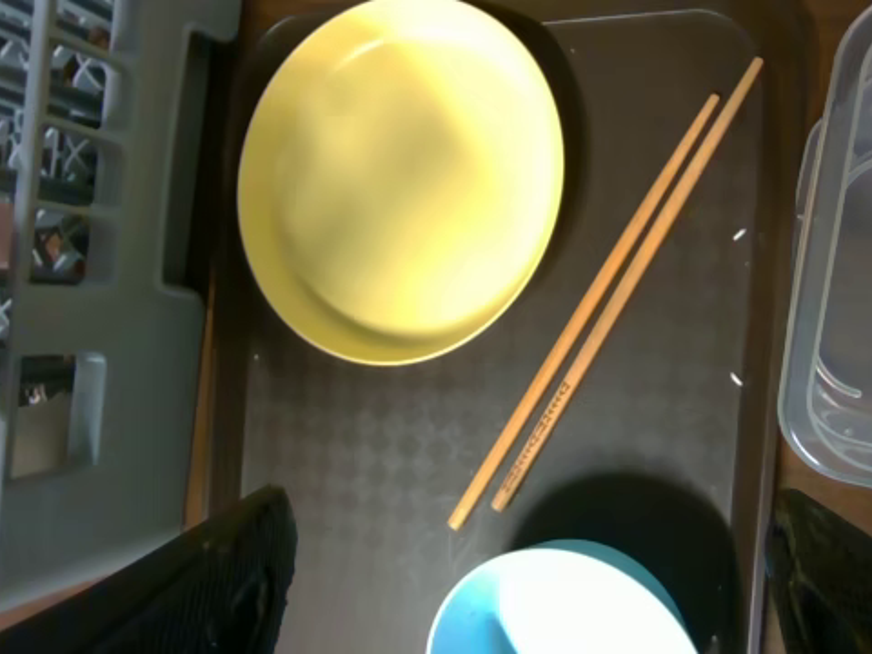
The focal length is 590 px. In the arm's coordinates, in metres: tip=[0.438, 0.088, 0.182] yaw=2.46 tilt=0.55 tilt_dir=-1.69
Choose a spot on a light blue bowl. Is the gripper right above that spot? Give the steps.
Light blue bowl: at (469, 627)
Where the gripper would land: (650, 415)
Offset right in the image ≈ -0.079 m
Offset up in the image ≈ -0.099 m
Image right, in the arm's axes = (cos(yaw), sin(yaw)) = (cos(2.46), sin(2.46)) = (-0.777, 0.630)
Image up, in the arm's axes = (-sin(yaw), cos(yaw)) = (-0.630, -0.777)
Move = offset right × image right + offset up × image up = -0.079 × (-0.777, 0.630) + (-0.099) × (-0.630, -0.777) = (0.124, 0.027) m
New position = tip + move = (0.438, 0.088) + (0.124, 0.027) = (0.562, 0.115) m
Distance to move = √(0.124² + 0.027²) = 0.127 m
Lined up (within 0.02 m)? 0.127 ≥ 0.02, so no
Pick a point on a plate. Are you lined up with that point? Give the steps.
Plate: at (402, 171)
Where the gripper would land: (650, 415)
Offset right in the image ≈ -0.129 m
Offset up in the image ≈ 0.123 m
Image right, in the arm's axes = (cos(yaw), sin(yaw)) = (cos(2.46), sin(2.46)) = (-0.777, 0.630)
Image up, in the arm's axes = (-sin(yaw), cos(yaw)) = (-0.630, -0.777)
Move = offset right × image right + offset up × image up = -0.129 × (-0.777, 0.630) + 0.123 × (-0.630, -0.777) = (0.023, -0.177) m
New position = tip + move = (0.438, 0.088) + (0.023, -0.177) = (0.461, -0.089) m
Distance to move = √(0.023² + (-0.177)²) = 0.178 m
Lined up (within 0.02 m)? 0.178 ≥ 0.02, so no
